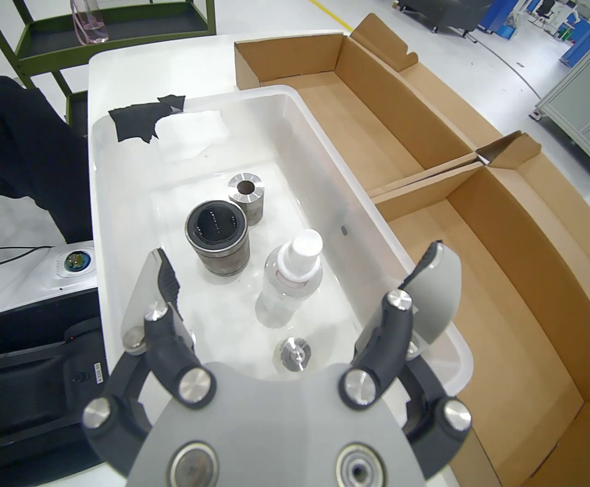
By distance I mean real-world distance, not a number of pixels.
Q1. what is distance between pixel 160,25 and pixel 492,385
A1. 53.8 in

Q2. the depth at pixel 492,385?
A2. 8.2 in

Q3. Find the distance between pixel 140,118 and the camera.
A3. 7.6 in

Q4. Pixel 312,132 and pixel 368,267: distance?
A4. 5.3 in

